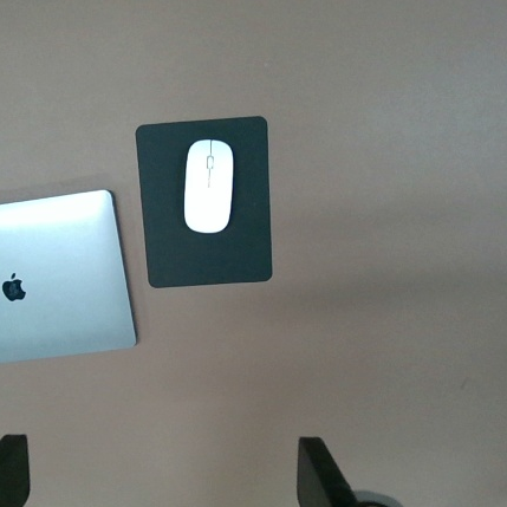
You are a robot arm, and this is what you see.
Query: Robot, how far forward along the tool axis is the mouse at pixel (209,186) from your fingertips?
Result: 42 centimeters.
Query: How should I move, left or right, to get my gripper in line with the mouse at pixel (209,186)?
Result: Right.
